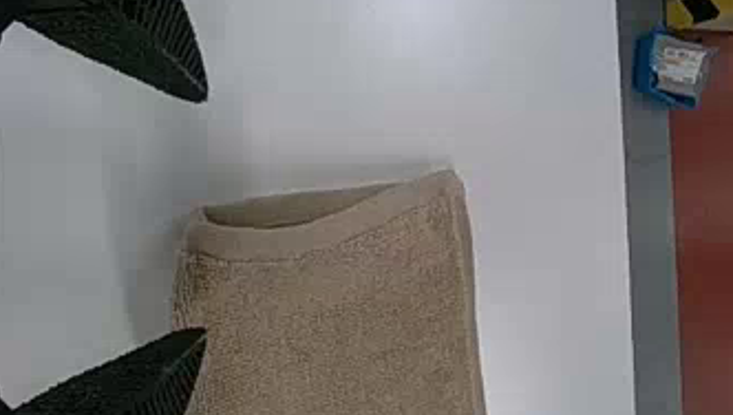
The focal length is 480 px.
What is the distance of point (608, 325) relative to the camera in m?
0.363

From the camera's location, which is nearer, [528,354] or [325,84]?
[325,84]

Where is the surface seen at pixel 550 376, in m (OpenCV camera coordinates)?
(0.134, 0.122, 0.336)

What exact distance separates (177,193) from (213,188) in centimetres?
1.5

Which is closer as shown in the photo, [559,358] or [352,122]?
[352,122]

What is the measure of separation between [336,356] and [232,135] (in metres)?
0.120

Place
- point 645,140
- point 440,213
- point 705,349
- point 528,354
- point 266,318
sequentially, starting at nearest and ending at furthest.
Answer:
point 266,318 → point 440,213 → point 528,354 → point 645,140 → point 705,349

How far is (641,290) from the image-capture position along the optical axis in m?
1.785

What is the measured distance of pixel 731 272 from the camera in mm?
2162

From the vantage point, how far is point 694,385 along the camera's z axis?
2.023 meters

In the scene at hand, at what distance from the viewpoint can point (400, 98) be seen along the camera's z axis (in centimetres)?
27.1

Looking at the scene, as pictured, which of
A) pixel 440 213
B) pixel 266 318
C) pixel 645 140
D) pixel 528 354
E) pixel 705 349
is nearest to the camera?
pixel 266 318

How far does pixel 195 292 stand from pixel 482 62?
0.212 m

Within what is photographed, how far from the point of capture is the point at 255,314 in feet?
0.734

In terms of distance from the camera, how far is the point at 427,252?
0.864 feet

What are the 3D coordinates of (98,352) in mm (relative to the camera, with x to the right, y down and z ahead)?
(-114, 62, 207)

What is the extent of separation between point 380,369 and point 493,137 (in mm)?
158

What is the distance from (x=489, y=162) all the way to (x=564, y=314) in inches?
5.17

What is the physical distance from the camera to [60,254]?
0.200m

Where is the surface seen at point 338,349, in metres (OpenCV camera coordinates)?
(-0.014, 0.072, 0.243)

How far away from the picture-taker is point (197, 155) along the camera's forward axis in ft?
0.731

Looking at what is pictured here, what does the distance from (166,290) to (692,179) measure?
2.268 m
